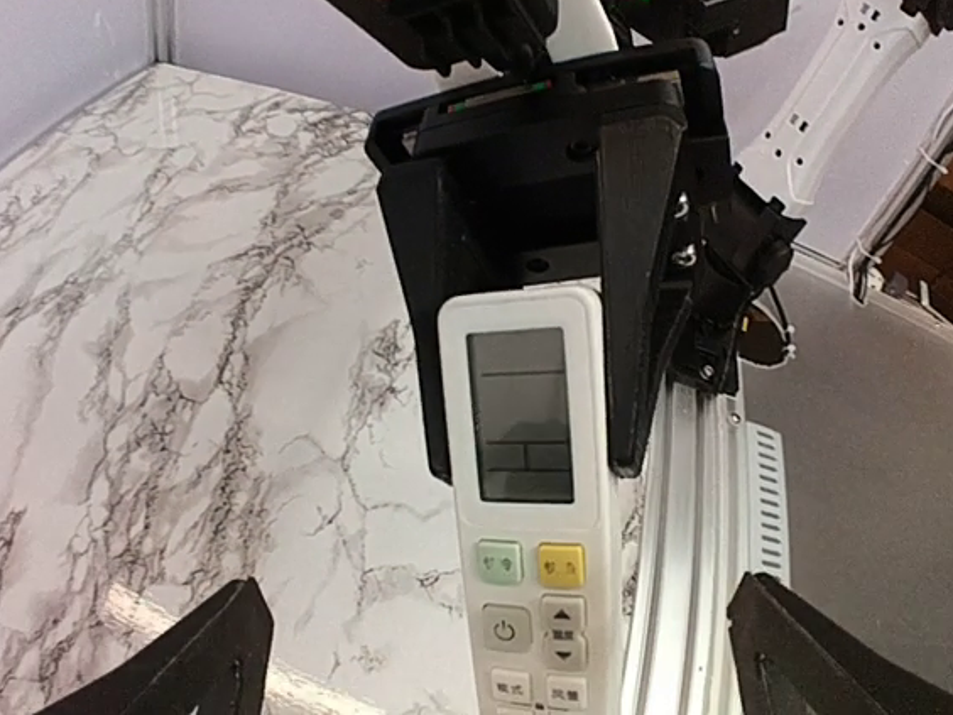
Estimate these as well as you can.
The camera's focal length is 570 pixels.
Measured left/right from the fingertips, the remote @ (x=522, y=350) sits 0.5 cm to the right.
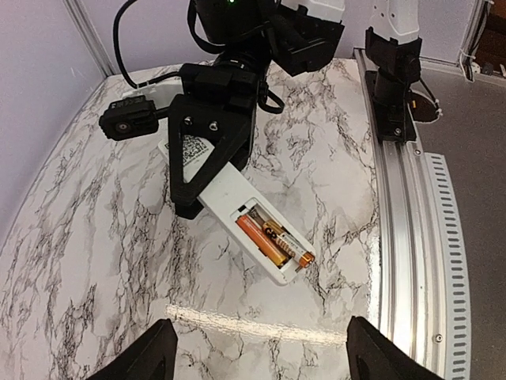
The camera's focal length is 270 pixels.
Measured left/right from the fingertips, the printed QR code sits 5.2 cm to the left.
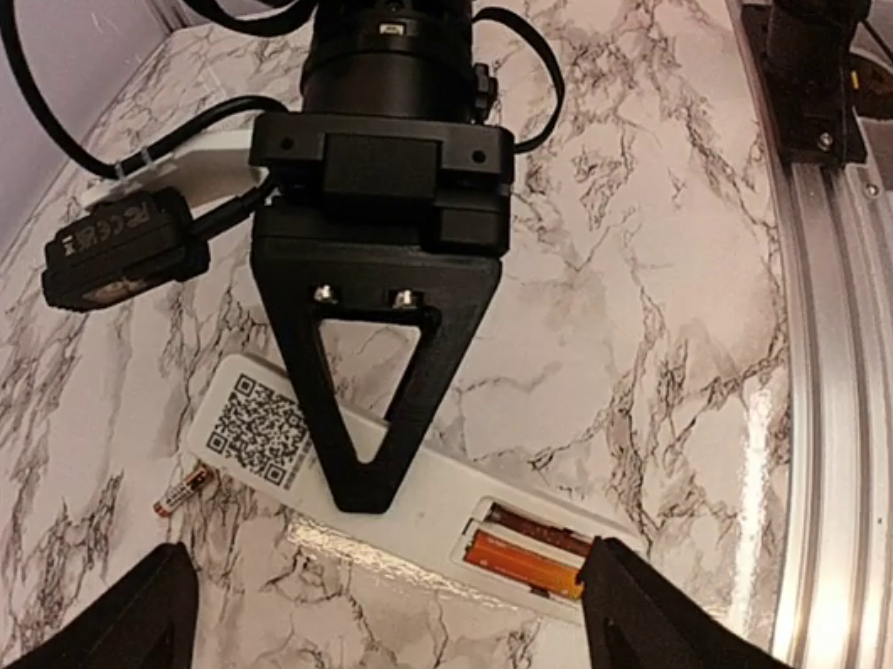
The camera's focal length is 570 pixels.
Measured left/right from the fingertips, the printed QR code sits 3.7 cm to the left.
